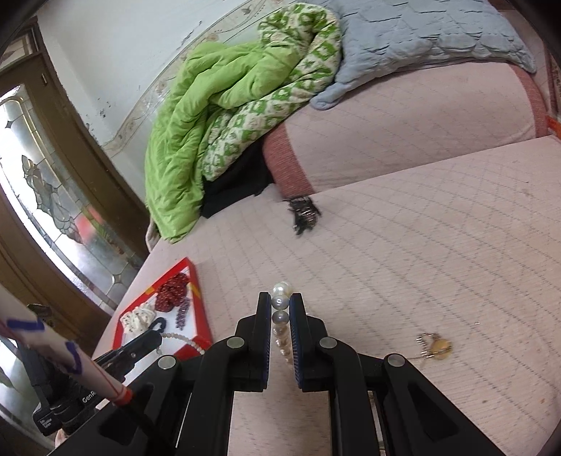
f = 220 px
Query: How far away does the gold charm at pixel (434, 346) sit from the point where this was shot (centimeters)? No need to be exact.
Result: About 14 cm.
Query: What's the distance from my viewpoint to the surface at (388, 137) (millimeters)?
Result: It's about 383 mm away.
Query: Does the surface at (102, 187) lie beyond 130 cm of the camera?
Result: no
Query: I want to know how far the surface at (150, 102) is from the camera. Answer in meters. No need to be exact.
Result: The camera is 0.74 m from the surface at (150, 102).
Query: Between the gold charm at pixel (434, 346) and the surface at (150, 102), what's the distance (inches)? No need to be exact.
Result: About 45 in apart.
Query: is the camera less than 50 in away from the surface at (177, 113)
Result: yes
